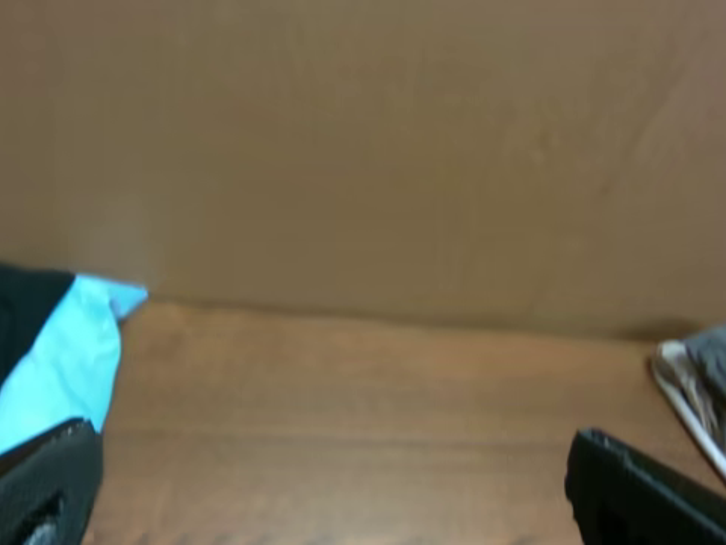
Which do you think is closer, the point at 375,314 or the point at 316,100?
the point at 316,100

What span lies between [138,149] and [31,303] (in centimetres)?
18.6

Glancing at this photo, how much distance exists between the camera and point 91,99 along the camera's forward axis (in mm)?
400

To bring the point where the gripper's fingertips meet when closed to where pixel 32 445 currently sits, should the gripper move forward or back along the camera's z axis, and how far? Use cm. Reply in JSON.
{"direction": "back", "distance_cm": 2.0}

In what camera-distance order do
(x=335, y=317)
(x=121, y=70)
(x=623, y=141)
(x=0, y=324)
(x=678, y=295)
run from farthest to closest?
(x=678, y=295) > (x=335, y=317) > (x=623, y=141) > (x=0, y=324) > (x=121, y=70)

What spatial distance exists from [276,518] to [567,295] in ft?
1.464

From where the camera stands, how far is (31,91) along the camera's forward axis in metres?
0.389

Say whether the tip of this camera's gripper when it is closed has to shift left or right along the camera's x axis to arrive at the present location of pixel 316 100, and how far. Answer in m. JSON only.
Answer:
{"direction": "left", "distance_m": 0.035}

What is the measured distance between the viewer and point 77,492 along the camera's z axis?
0.280ft

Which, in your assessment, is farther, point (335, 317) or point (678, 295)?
point (678, 295)

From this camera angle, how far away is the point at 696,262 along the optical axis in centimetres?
62.9

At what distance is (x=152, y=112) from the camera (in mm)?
415

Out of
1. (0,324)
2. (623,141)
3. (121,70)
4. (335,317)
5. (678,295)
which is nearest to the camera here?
(121,70)

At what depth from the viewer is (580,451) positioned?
0.094m

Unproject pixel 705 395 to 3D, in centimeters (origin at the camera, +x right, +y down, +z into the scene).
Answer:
(39.2, 14.1, 57.8)

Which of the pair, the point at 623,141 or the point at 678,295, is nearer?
the point at 623,141

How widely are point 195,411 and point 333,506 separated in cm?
15.8

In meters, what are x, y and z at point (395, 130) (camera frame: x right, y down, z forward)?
(0.029, -0.130, 0.455)

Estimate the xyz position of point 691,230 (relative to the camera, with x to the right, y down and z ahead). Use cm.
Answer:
(38.4, -4.9, 59.1)

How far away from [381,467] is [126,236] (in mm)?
346

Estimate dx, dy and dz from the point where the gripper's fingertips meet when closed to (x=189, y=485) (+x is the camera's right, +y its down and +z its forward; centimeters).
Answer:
(-14.3, 14.9, 31.8)

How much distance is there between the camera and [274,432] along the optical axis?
0.468m

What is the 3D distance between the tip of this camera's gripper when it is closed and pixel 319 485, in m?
0.381

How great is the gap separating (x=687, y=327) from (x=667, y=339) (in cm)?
3.0

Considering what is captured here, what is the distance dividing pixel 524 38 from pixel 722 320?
0.546 metres

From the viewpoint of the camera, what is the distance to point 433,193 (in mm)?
506

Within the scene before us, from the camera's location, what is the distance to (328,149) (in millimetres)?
458
